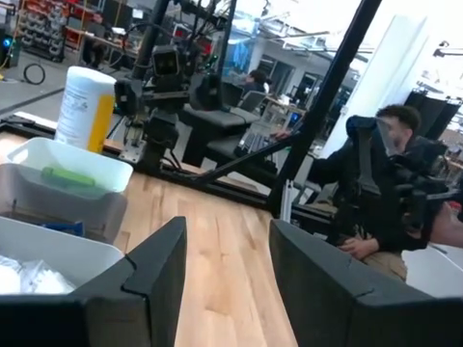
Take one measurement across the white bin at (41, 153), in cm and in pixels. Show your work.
True span ≈ 20.0 cm
Edges: (17, 147), (129, 179)
Span in pixels = √((129 - 17)² + (179 - 147)²) = 116 px
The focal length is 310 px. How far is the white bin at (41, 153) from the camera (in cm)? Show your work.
Depth = focal length × true span / span in pixels = 310 × 20.0 / 116 = 53.4 cm
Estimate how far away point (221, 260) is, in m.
0.496
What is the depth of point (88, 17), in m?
4.062
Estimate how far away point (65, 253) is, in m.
0.379
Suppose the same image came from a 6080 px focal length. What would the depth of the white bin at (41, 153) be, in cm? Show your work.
Depth = focal length × true span / span in pixels = 6080 × 20.0 / 116 = 1048.3 cm
